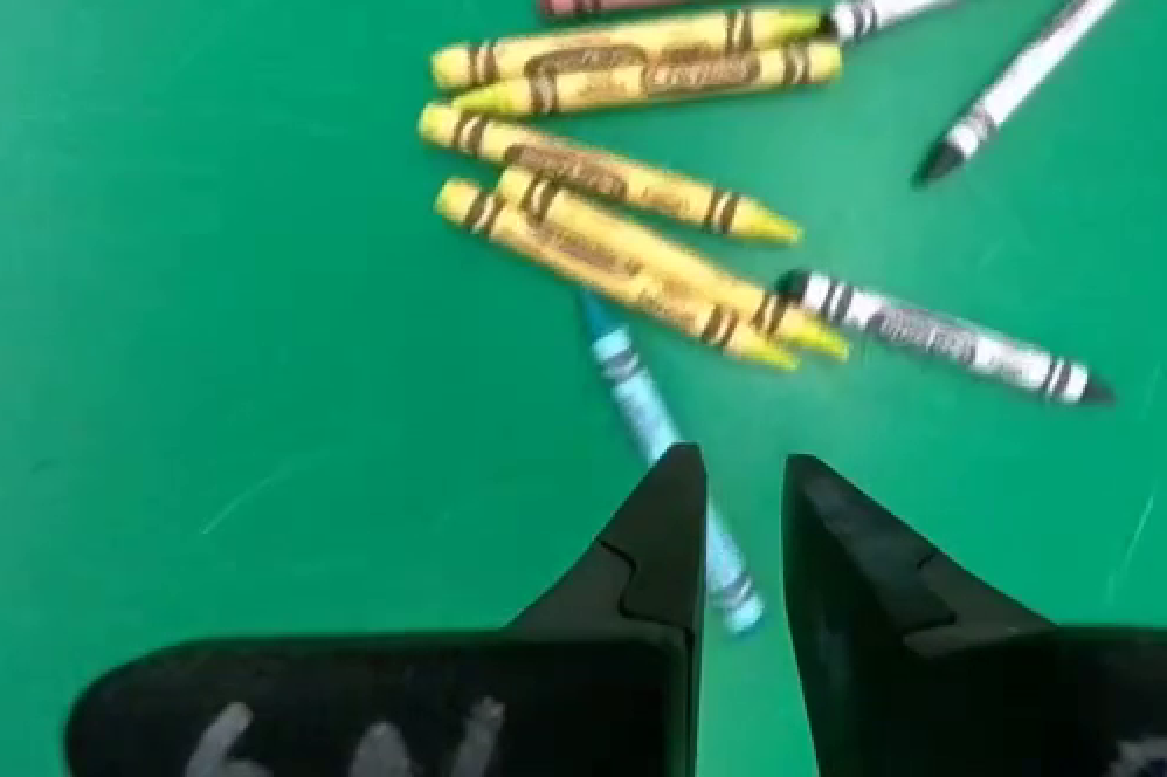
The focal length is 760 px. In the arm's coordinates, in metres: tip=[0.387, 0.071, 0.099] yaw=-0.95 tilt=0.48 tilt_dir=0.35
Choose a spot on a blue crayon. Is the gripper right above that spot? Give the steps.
Blue crayon: at (639, 401)
Going straight down, the gripper lands at: (680, 467)
Offset right in the picture ≈ -0.010 m
Offset up in the picture ≈ 0.016 m
Picture right, in the arm's axes = (cos(yaw), sin(yaw)) = (cos(-0.95), sin(-0.95)) = (0.582, -0.813)
Picture up, in the arm's axes = (-sin(yaw), cos(yaw)) = (0.813, 0.582)
Move = offset right * picture right + offset up * picture up = -0.010 * (0.582, -0.813) + 0.016 * (0.813, 0.582) = (0.007, 0.017) m
New position = tip + move = (0.387, 0.071) + (0.007, 0.017) = (0.394, 0.088) m
Length of the move = sqrt(0.007^2 + 0.017^2) = 0.018 m
Lined up (within 0.02 m)? 0.018 < 0.02, so yes
